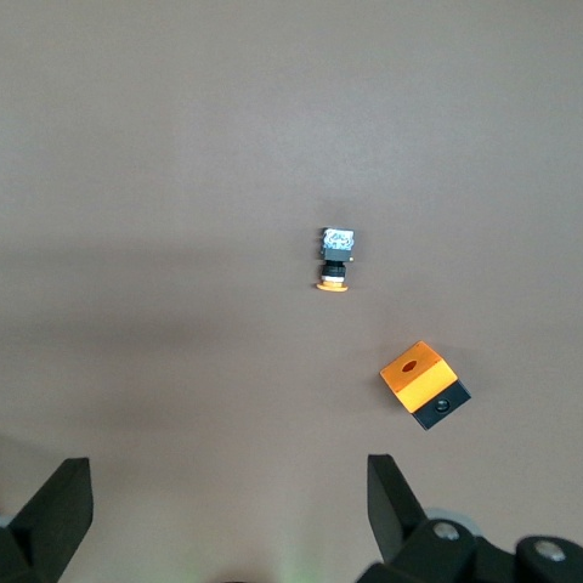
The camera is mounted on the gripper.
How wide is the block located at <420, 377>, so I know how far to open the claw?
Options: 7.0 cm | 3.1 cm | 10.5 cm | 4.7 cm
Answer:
7.0 cm
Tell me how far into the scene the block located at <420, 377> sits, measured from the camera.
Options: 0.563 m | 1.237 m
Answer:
0.563 m
